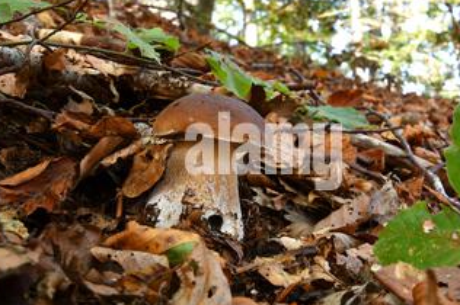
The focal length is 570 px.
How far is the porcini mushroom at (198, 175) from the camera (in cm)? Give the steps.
Endpoints: (197, 93), (174, 226)
Physical span ≈ 8.7 cm
Span in pixels = √((197 − 174)² + (226 − 93)²) = 135 px
Depth = focal length × physical span ÷ span in pixels = 570 × 8.7 ÷ 135 = 36.7 cm
